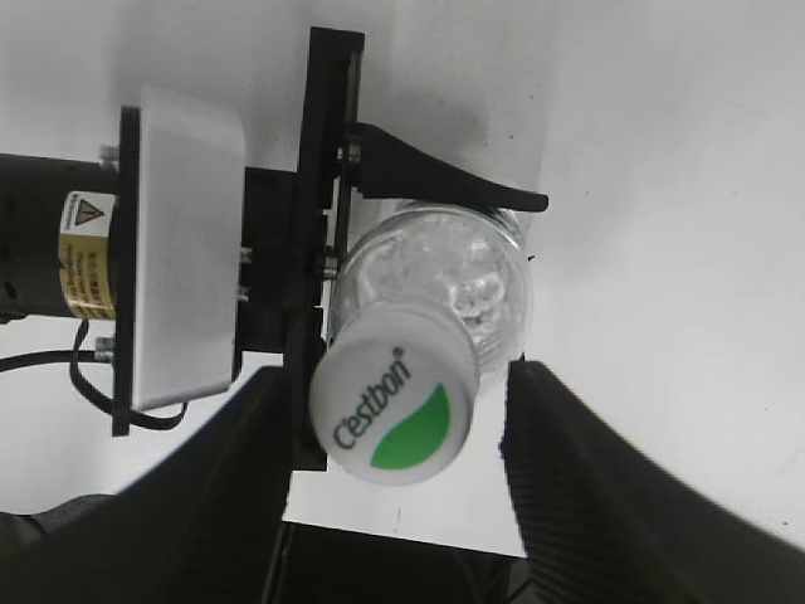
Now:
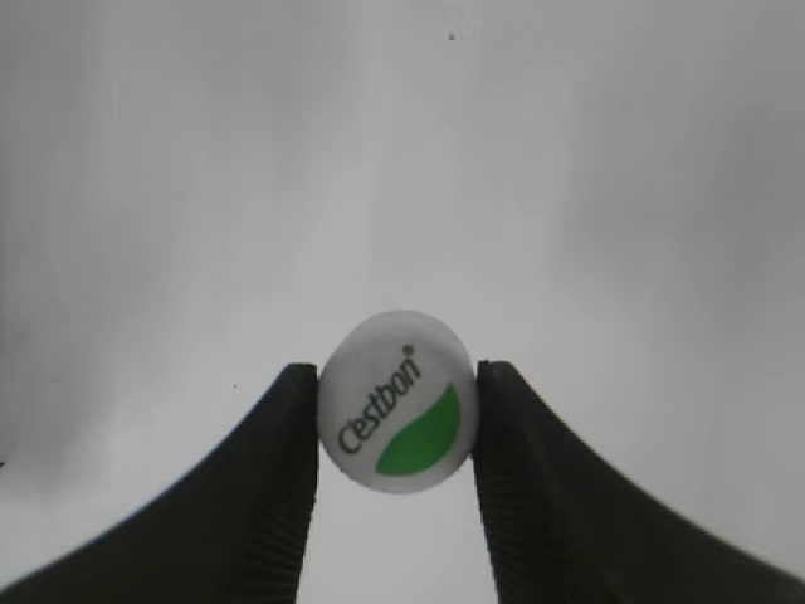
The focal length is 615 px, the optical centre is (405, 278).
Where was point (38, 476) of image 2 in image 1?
[561, 265]
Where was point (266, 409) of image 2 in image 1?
on the gripper
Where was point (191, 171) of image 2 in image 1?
[733, 17]
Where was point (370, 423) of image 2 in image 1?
moved
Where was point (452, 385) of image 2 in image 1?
moved
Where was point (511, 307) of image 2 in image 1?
out of view
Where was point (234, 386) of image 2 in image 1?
[738, 192]
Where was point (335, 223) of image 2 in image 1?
out of view
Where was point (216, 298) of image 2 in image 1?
[736, 121]
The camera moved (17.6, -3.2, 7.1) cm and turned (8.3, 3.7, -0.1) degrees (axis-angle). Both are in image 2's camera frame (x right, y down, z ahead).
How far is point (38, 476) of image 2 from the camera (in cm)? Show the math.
Same point in image 1: (561, 265)
Lens distortion: small
With the camera's turn undone = (561, 265) rotated by (-8.3, -3.7, 0.1) degrees = (520, 354)
Shift in x = 520 - 38 = 482 px
Pixels from centre = 520 - 405 = 115 px
Depth = (focal length * move right - pixels from centre * move ahead) / shift = (615 * 17.6 - 115 * 7.1) / 482 = (10824 - 816.5) / 482 = 10007.5 / 482 = 20.8 cm
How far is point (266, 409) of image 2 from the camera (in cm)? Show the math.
Same point in image 1: it moves with the camera, so can't triangulate
Depth: about 9.7 cm
